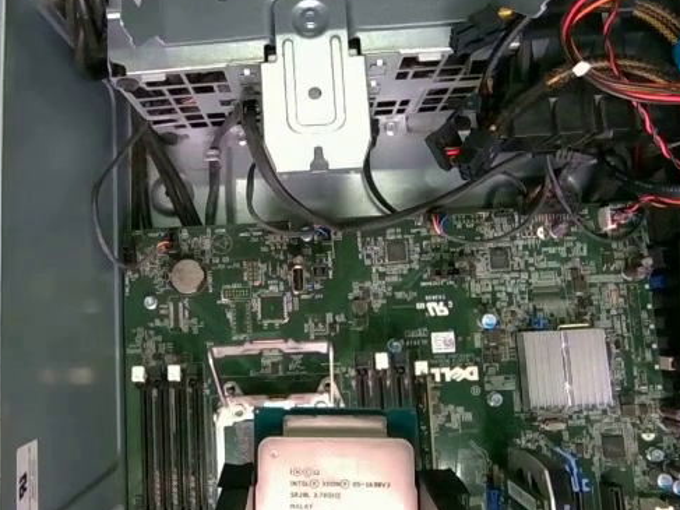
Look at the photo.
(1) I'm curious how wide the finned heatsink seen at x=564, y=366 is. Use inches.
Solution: 1.9
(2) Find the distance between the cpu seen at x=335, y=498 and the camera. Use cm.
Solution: 14.1
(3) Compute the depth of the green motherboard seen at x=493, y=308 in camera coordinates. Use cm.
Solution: 31.5
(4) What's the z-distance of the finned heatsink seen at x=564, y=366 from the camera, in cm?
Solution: 29.9
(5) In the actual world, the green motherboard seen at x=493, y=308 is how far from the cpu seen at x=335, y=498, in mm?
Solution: 208
